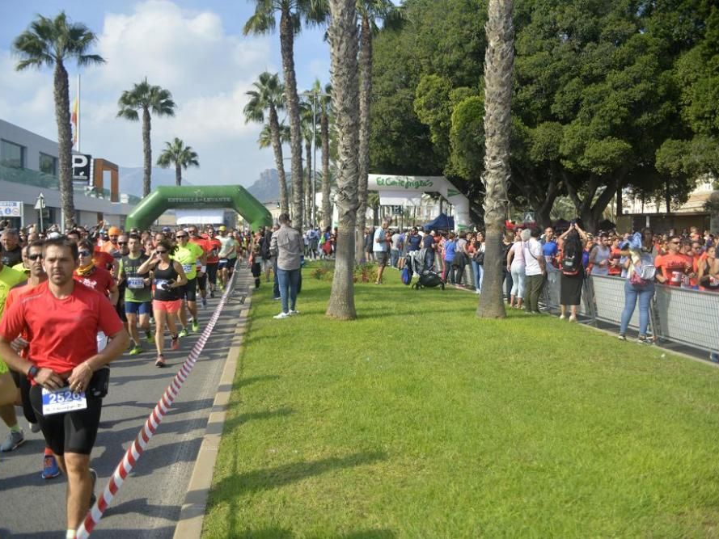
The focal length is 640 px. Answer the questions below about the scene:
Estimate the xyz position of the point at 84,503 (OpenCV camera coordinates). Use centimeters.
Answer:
(-158, 134, 365)

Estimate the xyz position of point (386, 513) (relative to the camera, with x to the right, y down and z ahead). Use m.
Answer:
(0.17, 1.52, 3.98)

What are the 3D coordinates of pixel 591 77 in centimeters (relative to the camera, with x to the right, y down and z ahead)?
(983, -816, 2734)

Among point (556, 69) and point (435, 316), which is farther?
point (556, 69)

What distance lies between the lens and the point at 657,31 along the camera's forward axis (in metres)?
26.4

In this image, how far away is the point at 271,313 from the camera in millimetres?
13067

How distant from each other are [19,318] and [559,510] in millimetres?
3485

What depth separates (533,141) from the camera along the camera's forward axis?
28.9 meters

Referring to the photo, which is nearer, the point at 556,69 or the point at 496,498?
the point at 496,498

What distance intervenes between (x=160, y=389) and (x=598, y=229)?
30802 millimetres

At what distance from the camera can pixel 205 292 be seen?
15518 millimetres

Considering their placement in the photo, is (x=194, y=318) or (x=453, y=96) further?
(x=453, y=96)

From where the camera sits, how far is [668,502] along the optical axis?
159 inches

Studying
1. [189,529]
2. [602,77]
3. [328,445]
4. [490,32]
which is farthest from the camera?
[602,77]

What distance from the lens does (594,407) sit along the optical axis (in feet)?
19.6

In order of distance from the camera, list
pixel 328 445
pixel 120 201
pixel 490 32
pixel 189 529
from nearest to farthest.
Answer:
pixel 189 529 → pixel 328 445 → pixel 490 32 → pixel 120 201

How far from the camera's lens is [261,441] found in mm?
5339

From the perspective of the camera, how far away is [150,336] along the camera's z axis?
36.0ft

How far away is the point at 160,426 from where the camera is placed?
6265 millimetres

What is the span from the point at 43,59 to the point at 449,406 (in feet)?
84.6

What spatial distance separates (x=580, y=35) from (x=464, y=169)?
7.72m

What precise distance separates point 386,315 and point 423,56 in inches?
946

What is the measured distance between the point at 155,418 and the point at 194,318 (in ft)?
22.9
